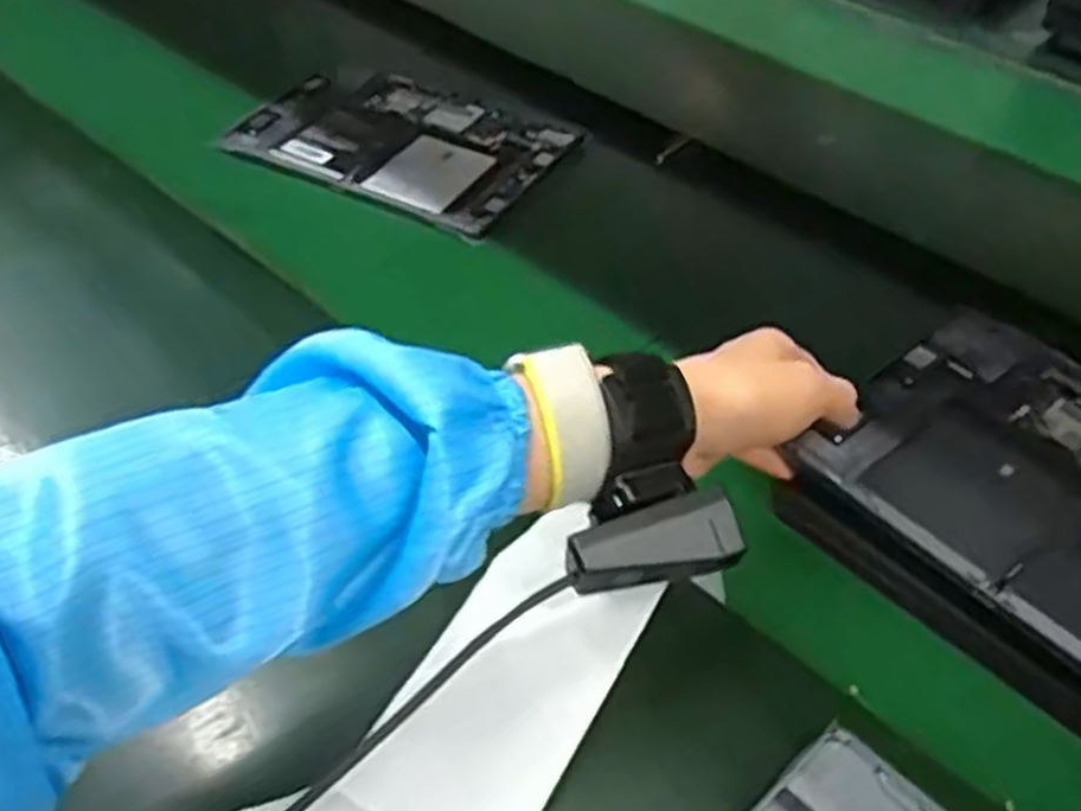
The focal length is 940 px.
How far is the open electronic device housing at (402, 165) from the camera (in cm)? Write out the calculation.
Edge pixels: (220, 147), (584, 140)
Actual size ≈ 29.6 cm
Size in pixels = sqrt((584 - 220)^2 + (147 - 140)^2) = 364 px
Distance from the camera = focal length * actual size / size in pixels = 940 * 29.6 / 364 = 76.4 cm
